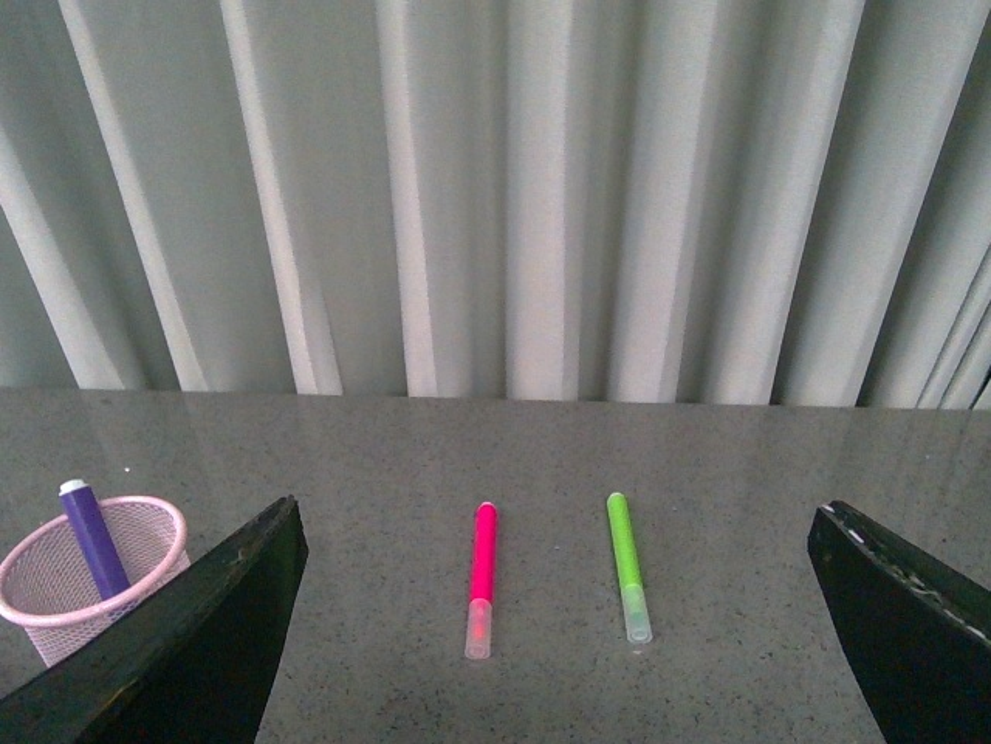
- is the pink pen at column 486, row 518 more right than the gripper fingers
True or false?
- False.
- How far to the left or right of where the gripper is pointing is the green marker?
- Right: 8.1 cm.
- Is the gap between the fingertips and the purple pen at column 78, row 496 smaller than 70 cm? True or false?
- True.
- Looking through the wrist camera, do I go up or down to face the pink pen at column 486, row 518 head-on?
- Down.
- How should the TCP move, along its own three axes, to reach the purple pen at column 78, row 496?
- Left: 23.6 cm / down: 15.2 cm / forward: 17.9 cm.
